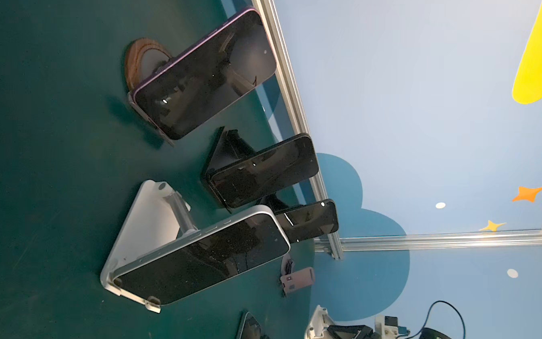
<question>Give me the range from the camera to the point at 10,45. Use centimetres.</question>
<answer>About 19.3 centimetres.</answer>
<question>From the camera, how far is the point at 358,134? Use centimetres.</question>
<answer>Looks like 64.4 centimetres.</answer>
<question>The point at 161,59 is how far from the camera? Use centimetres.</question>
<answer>Estimated at 32.2 centimetres.</answer>
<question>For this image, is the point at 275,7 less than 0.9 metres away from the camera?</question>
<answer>Yes</answer>
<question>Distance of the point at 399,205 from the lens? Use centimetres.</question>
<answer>Depth: 78.1 centimetres.</answer>
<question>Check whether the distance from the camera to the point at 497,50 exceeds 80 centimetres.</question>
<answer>No</answer>
